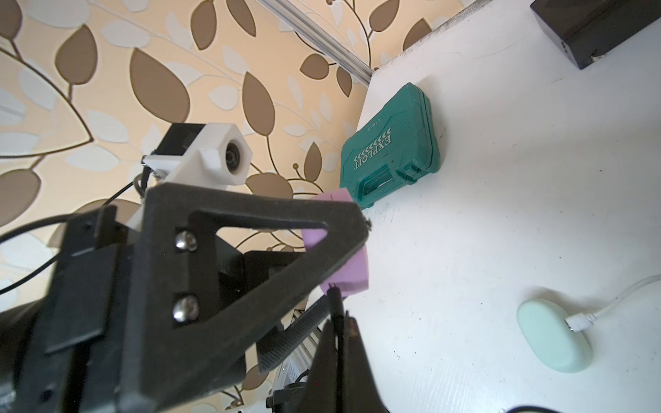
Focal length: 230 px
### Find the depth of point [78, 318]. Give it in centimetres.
7.6 cm

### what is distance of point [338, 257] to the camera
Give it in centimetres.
9.0 cm

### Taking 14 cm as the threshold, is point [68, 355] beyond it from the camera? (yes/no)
No

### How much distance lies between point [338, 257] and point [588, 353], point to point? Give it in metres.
0.272 m

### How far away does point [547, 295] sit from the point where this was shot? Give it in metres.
0.240 m

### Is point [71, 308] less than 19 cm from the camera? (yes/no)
Yes

